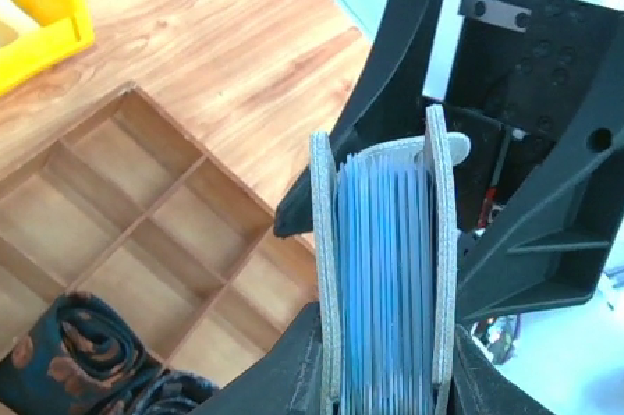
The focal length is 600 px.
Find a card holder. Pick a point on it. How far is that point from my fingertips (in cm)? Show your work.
Where the fingertips would meet: pixel (393, 323), depth ~ 14.9 cm
Card holder: pixel (383, 201), depth ~ 12.1 cm
Forward = object depth - fingertip depth = 12.1 - 14.9 = -2.8 cm
Right of the fingertips ~ -0.2 cm
Down from the fingertips ~ -2.8 cm
Straight-line distance = sqrt(forward**2 + right**2 + down**2) = sqrt((-2.8)**2 + (-0.2)**2 + (-2.8)**2) = 4.0 cm
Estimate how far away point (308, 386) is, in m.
0.096
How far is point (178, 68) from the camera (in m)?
0.595
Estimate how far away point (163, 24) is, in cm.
60.3
